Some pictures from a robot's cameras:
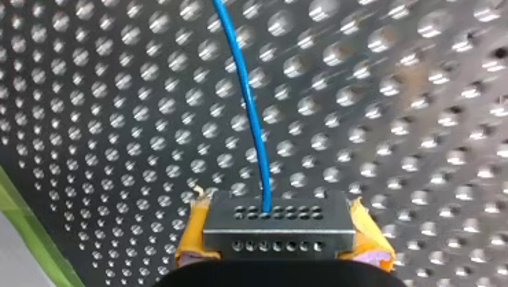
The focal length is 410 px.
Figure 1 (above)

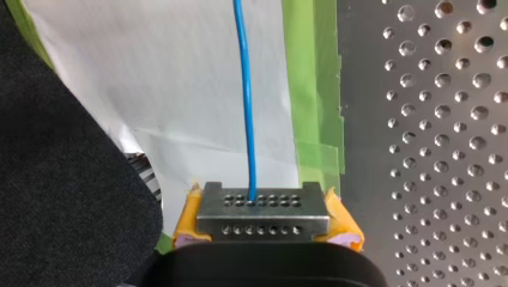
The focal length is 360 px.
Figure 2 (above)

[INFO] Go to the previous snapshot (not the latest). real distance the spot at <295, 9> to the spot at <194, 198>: 5.4 in
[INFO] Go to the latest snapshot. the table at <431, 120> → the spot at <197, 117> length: 9.2 in
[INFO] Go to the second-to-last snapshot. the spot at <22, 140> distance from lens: 11.8 in
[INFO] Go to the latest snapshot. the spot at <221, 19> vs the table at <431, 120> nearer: the table at <431, 120>
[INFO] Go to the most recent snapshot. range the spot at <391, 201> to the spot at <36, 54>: 18.9 in
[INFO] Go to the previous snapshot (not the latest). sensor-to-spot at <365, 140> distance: 7.7 in
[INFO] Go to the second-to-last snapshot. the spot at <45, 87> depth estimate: 10.3 in
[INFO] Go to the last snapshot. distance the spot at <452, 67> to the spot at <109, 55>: 13.9 in
